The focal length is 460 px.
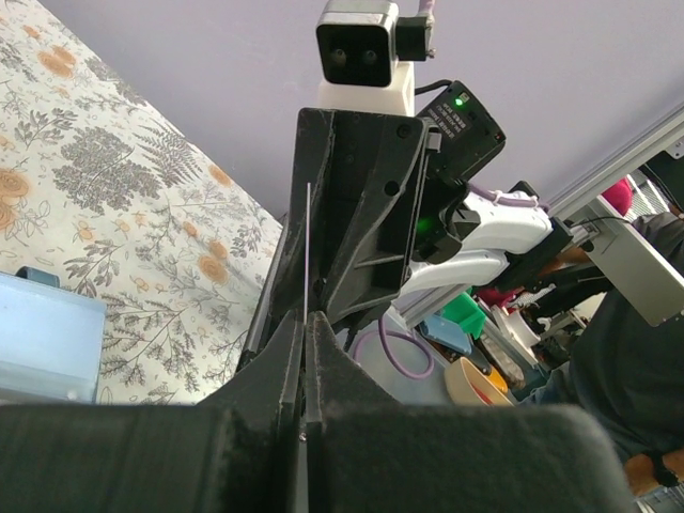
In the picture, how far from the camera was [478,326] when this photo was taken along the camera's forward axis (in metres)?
1.046

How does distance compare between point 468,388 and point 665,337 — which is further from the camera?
point 665,337

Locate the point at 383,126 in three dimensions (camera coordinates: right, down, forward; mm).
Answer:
(22, -70, 251)

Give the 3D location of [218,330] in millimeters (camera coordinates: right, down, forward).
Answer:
(-118, 71, 429)

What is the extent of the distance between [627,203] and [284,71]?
721 mm

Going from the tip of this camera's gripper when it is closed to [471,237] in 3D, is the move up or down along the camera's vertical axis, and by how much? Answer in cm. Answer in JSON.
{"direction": "up", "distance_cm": 3.8}

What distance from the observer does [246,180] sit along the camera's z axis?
0.752 m

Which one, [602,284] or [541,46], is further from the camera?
[602,284]

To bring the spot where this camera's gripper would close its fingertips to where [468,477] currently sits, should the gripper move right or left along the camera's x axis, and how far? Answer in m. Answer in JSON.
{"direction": "right", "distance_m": 0.020}

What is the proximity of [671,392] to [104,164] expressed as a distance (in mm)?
1336

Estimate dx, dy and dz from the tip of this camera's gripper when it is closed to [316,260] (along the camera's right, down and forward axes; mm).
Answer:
(-2, -18, 100)

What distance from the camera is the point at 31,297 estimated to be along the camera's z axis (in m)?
0.276

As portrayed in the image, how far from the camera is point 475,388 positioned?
827 mm

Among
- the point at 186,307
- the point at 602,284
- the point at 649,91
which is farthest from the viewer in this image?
the point at 602,284

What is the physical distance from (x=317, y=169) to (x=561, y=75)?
1.992 feet

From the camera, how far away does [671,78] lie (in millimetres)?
719

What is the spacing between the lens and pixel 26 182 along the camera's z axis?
0.359 metres

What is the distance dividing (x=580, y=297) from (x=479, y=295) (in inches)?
10.75

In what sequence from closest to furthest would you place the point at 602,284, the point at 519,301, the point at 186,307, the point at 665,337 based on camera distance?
the point at 186,307 → the point at 665,337 → the point at 602,284 → the point at 519,301

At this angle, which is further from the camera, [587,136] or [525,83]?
[587,136]

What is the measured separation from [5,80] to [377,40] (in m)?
0.392

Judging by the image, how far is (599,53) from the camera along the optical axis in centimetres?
69.1

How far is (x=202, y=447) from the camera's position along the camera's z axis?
31 millimetres

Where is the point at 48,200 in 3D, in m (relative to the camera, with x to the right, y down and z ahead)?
(-0.245, -0.047, 0.366)

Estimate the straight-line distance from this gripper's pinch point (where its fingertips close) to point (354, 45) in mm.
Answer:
170

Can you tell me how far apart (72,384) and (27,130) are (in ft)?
0.870

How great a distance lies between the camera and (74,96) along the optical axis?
49.9cm
